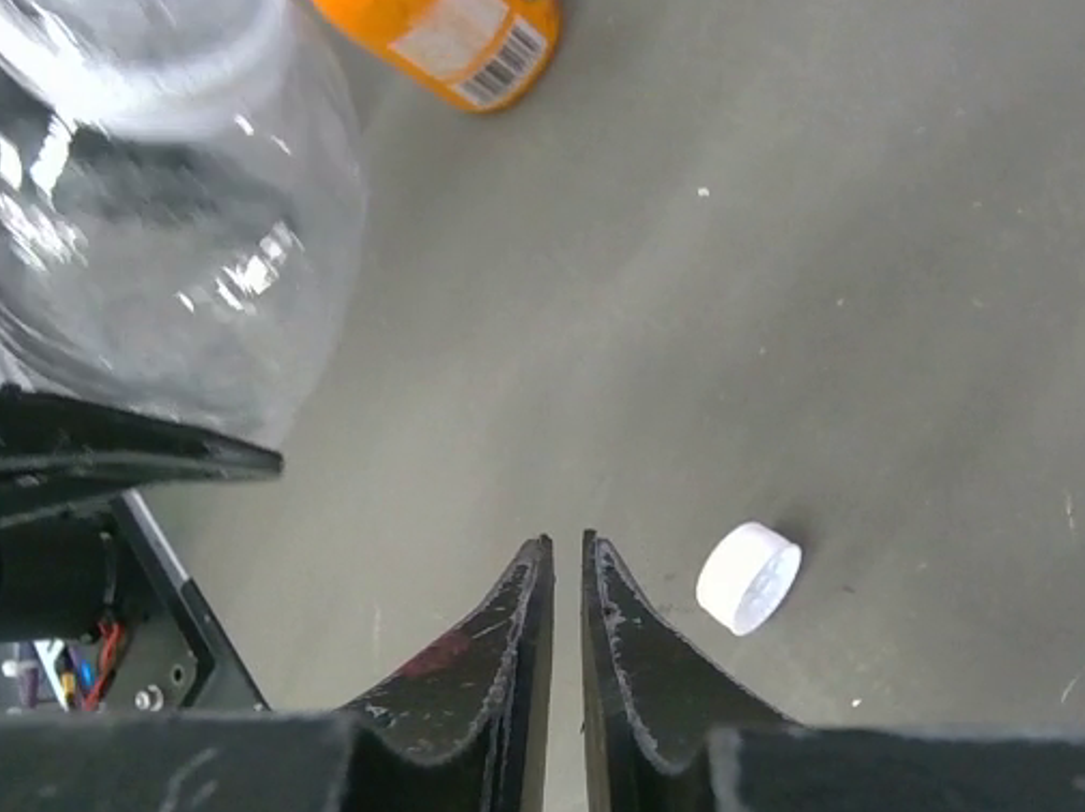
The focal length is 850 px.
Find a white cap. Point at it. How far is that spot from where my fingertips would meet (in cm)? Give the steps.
Where the fingertips would meet: at (567, 558), depth ≈ 14.9 cm
White cap: at (748, 576), depth ≈ 23.8 cm
Ahead = object depth - fingertip depth = 23.8 - 14.9 = 8.9 cm
Right of the fingertips ≈ 4.9 cm
Down from the fingertips ≈ 1.7 cm
Total distance = √(ahead² + right² + down²) = √(8.9² + 4.9² + 1.7²) = 10.3 cm
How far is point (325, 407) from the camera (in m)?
0.375
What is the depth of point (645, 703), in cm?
8.0
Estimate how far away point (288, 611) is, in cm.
37.4
